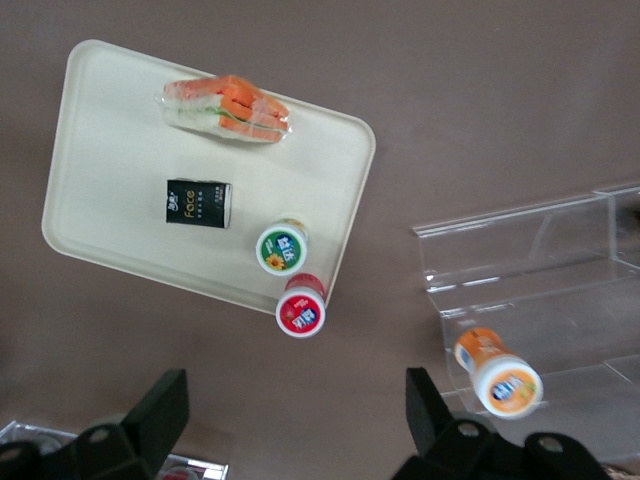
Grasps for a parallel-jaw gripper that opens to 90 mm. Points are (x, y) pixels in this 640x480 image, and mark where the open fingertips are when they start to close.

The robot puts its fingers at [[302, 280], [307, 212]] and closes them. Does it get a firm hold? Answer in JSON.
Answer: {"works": false, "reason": "slips"}

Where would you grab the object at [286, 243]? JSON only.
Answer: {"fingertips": [[257, 227], [312, 263]]}

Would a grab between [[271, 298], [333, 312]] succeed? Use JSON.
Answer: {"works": true}

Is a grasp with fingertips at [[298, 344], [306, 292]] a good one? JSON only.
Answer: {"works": false, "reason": "finger_hits_object"}

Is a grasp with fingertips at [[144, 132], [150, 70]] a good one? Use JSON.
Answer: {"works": false, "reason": "misses"}

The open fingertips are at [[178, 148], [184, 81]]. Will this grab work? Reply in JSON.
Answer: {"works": false, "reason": "slips"}

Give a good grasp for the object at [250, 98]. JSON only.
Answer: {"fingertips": [[213, 136], [217, 71]]}

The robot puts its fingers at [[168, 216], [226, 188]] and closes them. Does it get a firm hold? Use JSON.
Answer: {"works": false, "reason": "finger_hits_object"}

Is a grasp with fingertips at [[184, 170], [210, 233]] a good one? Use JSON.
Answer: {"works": true}

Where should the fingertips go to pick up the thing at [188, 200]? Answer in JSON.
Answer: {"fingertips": [[200, 231], [204, 172]]}

